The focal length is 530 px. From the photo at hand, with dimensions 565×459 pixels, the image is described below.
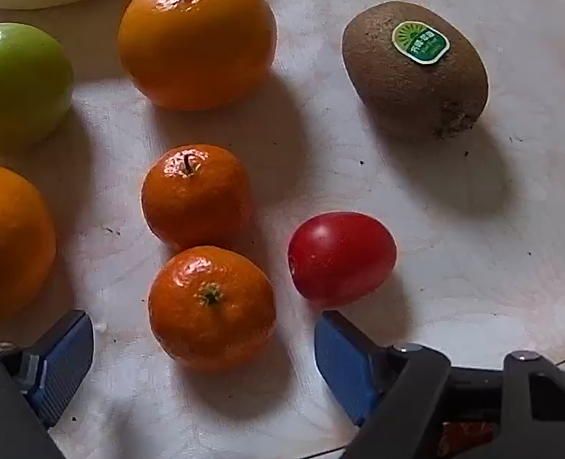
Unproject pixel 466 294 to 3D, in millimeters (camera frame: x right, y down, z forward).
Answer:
(67, 24, 187)

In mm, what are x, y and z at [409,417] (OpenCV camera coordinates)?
(19, 28, 75)

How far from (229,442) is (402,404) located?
0.10 m

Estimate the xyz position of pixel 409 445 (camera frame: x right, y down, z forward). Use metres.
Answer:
(0.018, 0.029, 0.068)

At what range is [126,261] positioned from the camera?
191 mm

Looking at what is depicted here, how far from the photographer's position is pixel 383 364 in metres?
0.10

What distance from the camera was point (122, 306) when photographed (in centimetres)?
18.4

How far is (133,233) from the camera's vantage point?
19.5 centimetres

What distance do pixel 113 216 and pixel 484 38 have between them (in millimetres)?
190

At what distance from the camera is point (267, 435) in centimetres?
16.5

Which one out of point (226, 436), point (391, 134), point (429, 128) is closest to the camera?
point (226, 436)

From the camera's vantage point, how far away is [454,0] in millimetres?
251

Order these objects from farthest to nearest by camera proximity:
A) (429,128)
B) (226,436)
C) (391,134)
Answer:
1. (391,134)
2. (429,128)
3. (226,436)

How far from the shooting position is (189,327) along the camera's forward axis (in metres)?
0.15

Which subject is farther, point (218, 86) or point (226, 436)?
point (218, 86)

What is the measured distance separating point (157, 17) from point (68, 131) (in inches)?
2.59

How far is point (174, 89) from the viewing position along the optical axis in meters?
0.20

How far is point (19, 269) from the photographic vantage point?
0.16 metres

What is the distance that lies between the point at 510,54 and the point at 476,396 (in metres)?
0.20

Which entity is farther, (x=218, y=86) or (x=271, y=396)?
(x=218, y=86)

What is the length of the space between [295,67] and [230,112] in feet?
0.12

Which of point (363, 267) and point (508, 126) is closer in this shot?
point (363, 267)

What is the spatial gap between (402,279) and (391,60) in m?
0.08
